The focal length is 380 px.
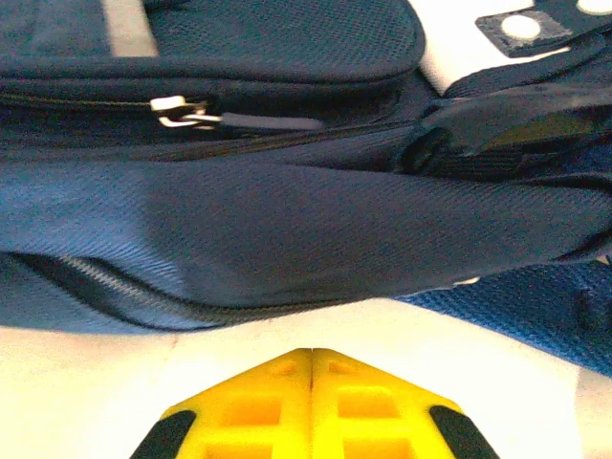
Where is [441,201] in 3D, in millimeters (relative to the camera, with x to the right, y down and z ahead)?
(33, -7, 91)

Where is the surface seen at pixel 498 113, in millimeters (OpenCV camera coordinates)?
(42, -26, 82)

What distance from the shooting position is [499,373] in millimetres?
187

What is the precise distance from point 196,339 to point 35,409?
6.9 centimetres

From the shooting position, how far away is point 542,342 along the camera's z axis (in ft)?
0.62

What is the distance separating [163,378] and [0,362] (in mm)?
68

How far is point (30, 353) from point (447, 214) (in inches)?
7.06

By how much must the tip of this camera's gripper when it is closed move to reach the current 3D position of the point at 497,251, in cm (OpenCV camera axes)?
(4.8, -2.9, 0.3)

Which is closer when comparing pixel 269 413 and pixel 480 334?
pixel 269 413

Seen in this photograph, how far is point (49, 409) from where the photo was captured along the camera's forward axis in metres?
0.16

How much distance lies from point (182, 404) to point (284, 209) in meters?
0.04

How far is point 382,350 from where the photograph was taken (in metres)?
0.18

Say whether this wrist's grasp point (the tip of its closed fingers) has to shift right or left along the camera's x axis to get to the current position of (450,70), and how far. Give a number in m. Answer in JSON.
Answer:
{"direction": "right", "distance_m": 0.052}

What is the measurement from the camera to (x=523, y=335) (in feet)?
0.62

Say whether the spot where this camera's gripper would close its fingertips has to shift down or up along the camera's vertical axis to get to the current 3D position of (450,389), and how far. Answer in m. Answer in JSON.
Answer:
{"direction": "down", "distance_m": 0.043}

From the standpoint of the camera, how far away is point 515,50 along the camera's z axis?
14.0 centimetres

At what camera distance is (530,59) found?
13.8 cm

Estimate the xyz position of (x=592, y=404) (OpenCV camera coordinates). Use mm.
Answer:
(145, 89, 188)

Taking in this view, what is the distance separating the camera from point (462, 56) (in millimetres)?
141

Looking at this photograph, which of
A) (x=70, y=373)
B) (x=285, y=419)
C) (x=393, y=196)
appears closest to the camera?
(x=285, y=419)

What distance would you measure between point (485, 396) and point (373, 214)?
0.15m

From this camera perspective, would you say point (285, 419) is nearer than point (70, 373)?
Yes

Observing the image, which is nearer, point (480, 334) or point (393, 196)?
point (393, 196)

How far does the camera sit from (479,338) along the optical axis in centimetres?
19.2

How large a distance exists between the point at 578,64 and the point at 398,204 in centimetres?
10.5

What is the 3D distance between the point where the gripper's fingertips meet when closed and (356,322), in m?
0.10

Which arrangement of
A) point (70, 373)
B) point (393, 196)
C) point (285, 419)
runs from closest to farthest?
point (285, 419), point (393, 196), point (70, 373)
